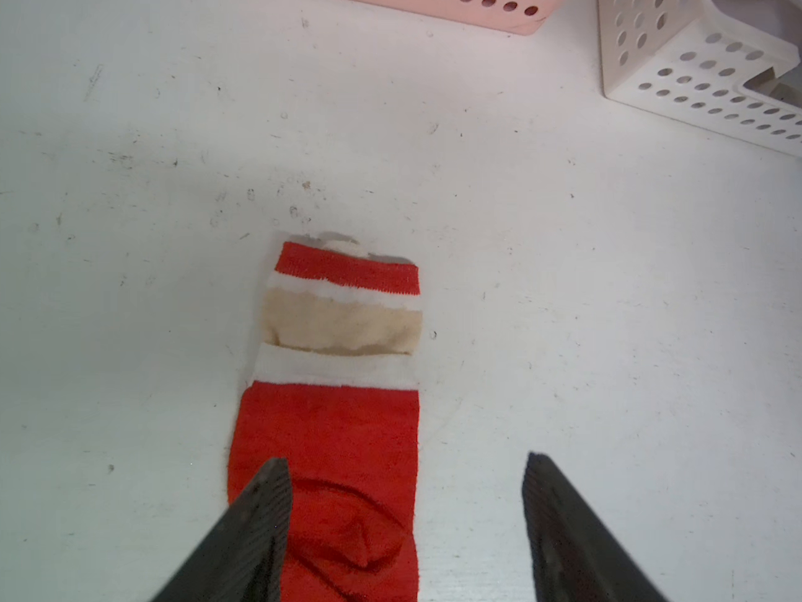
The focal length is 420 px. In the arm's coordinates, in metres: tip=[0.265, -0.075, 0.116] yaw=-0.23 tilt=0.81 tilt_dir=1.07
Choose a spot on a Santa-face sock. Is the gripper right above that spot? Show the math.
Santa-face sock: pixel (328, 406)
Going straight down, the gripper lands at: (349, 429)
Gap right in the image: about -0.010 m
Gap up in the image: about 0.010 m
Image right, in the arm's axes = (cos(yaw), sin(yaw)) = (cos(-0.23), sin(-0.23)) = (0.974, -0.228)
Image up, in the arm's axes = (-sin(yaw), cos(yaw)) = (0.228, 0.974)
Move = gap right * image right + gap up * image up = -0.010 * (0.974, -0.228) + 0.010 * (0.228, 0.974) = (-0.007, 0.012) m
New position = tip + move = (0.265, -0.075) + (-0.007, 0.012) = (0.258, -0.063) m
Length of the move = sqrt((-0.007)^2 + 0.012^2) = 0.014 m
Lined up (within 0.02 m)? 0.014 < 0.02, so yes
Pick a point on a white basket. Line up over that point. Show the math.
White basket: pixel (680, 54)
Going straight down, the gripper lands at: (349, 429)
Gap right in the image: about 0.176 m
Gap up in the image: about 0.188 m
Image right, in the arm's axes = (cos(yaw), sin(yaw)) = (cos(-0.23), sin(-0.23)) = (0.974, -0.228)
Image up, in the arm's axes = (-sin(yaw), cos(yaw)) = (0.228, 0.974)
Move = gap right * image right + gap up * image up = 0.176 * (0.974, -0.228) + 0.188 * (0.228, 0.974) = (0.214, 0.143) m
New position = tip + move = (0.265, -0.075) + (0.214, 0.143) = (0.479, 0.068) m
Length of the move = sqrt(0.214^2 + 0.143^2) = 0.257 m
Lined up before moving (within 0.02 m)? 0.257 >= 0.02, so no
